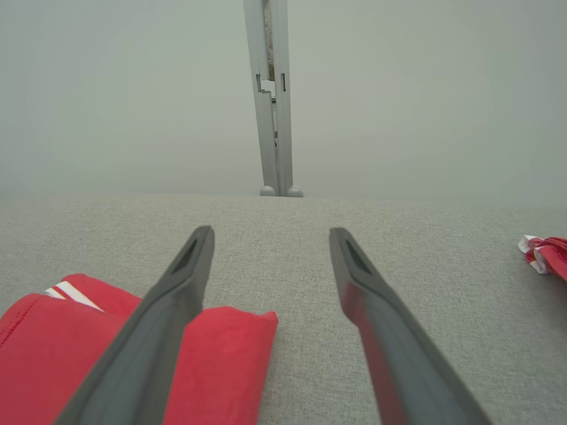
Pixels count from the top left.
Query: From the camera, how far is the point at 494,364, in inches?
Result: 8.1 inches, roughly.
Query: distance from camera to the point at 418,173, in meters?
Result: Roughly 0.674 meters from the viewpoint.
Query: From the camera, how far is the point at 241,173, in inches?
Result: 29.1 inches, roughly.
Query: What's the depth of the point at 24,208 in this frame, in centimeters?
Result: It's 45.9 centimeters away.
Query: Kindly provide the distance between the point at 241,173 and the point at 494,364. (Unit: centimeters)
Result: ~62.5 centimeters
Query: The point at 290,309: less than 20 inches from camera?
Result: yep
